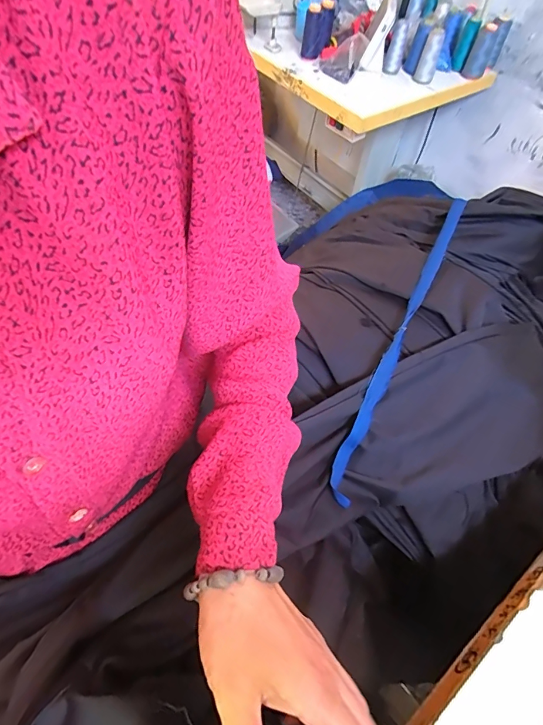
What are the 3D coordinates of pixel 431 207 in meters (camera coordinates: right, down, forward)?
(0.270, -0.262, 0.674)

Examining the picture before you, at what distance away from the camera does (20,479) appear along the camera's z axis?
0.758ft

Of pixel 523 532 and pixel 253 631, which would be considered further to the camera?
pixel 523 532

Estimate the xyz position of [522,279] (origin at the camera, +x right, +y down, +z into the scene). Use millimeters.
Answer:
(418, -139, 665)

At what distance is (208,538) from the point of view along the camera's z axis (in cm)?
25.7

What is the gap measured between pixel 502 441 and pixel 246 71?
1.620ft

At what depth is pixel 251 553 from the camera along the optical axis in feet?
0.82

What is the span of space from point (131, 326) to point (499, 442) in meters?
0.48

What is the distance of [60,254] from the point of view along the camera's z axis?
0.17 meters

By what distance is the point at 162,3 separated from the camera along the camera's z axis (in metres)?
0.15

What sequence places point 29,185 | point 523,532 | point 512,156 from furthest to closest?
1. point 512,156
2. point 523,532
3. point 29,185

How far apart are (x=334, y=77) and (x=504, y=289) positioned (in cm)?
77.9

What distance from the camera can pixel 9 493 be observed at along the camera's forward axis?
0.23m

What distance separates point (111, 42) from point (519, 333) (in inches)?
23.32

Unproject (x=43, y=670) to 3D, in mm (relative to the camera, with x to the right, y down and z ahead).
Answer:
(-197, 265, 343)

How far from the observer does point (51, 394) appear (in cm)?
19.8

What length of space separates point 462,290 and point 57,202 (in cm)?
57.2

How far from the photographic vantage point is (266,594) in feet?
0.79

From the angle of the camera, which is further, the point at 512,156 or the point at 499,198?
the point at 512,156

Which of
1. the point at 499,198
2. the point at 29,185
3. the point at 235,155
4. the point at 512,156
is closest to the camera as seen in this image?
the point at 29,185

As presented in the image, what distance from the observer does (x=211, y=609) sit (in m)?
0.23

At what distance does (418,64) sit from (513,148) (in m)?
0.40

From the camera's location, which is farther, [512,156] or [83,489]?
[512,156]
